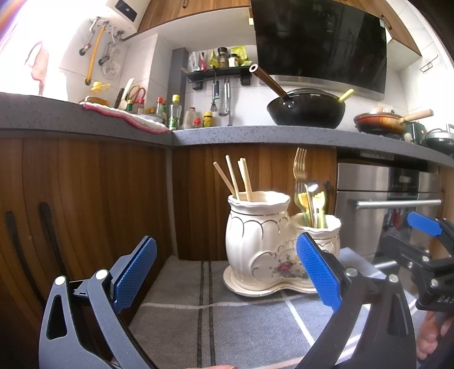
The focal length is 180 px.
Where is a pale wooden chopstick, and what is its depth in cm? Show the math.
Pixel: (224, 180)
Endpoints: (214, 162), (234, 194)
Span in pixels = √((234 − 214)² + (194 − 162)²) = 38 px
Real span ≈ 5.4 cm
Distance = focal length × real span / span in pixels = 180 × 5.4 / 38 = 25.6 cm
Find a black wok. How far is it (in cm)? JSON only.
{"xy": [303, 106], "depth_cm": 53.9}
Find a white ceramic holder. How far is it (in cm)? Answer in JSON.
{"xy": [260, 232], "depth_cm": 19.9}
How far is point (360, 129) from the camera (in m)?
0.67
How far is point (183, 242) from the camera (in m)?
0.51
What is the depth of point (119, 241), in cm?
28.7
